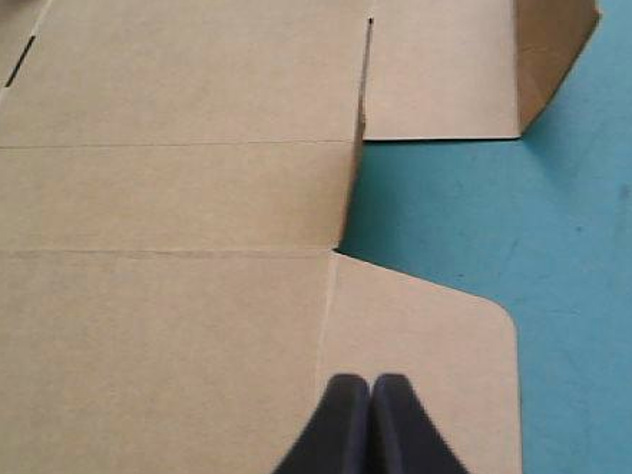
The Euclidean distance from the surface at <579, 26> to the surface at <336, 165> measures 163 mm.
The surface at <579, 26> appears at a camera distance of 380 mm.
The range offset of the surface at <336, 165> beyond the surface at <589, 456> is 130 mm.
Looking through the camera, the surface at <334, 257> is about 407 mm away.
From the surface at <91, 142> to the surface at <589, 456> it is 376 mm.
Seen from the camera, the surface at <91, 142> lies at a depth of 505 mm.
